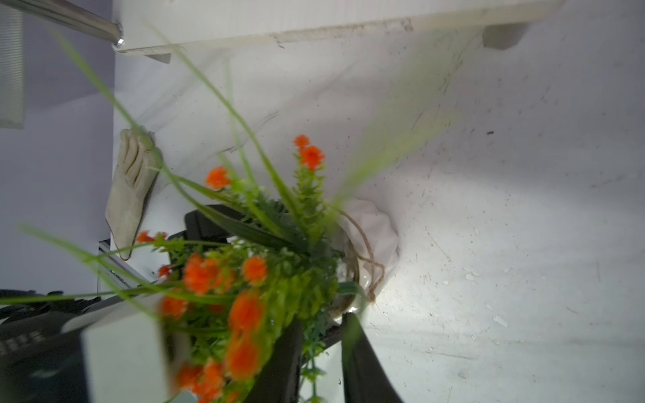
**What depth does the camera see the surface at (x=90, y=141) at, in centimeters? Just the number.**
49.9

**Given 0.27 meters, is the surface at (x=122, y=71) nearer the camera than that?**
no

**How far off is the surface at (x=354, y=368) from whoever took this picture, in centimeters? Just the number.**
6.7

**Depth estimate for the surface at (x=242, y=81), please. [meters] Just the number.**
0.301

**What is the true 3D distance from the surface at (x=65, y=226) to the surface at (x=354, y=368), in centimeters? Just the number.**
72.3

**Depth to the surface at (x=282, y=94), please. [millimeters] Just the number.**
269

